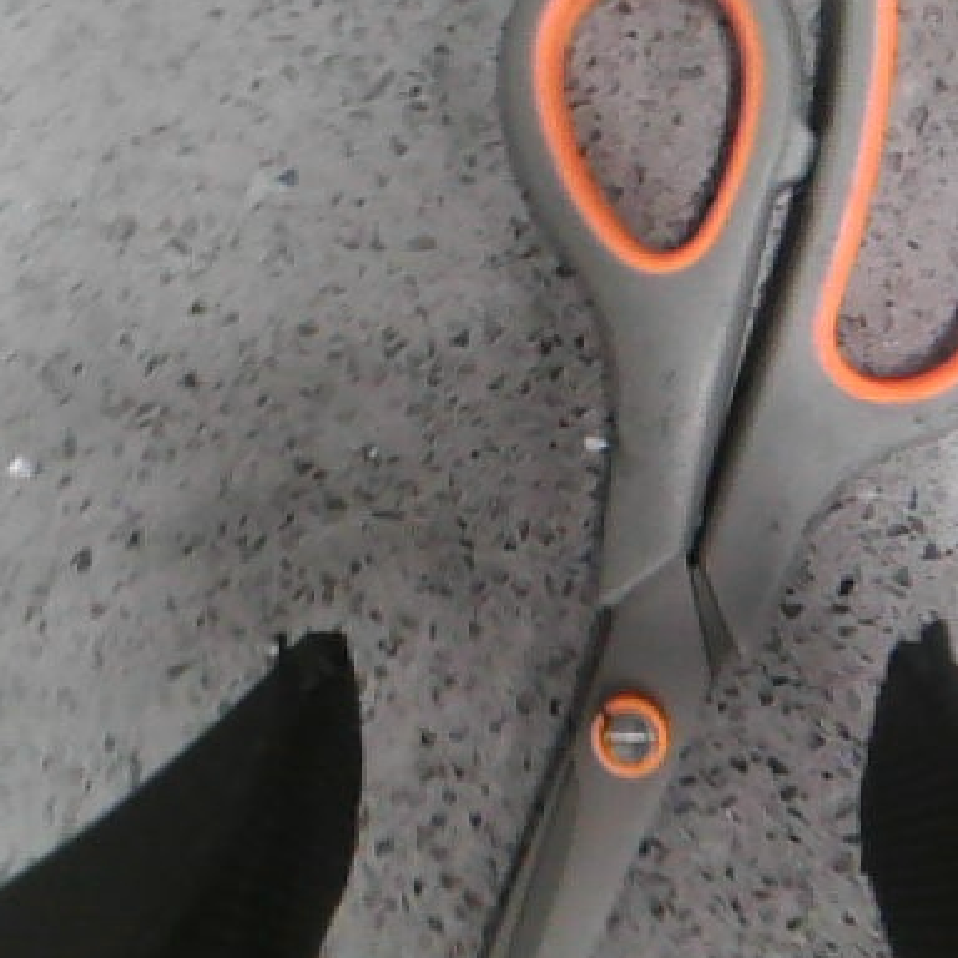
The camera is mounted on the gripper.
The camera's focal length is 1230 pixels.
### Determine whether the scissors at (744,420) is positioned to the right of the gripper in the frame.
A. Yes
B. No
A. Yes

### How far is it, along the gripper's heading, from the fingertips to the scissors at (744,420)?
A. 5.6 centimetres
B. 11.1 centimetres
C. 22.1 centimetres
A. 5.6 centimetres

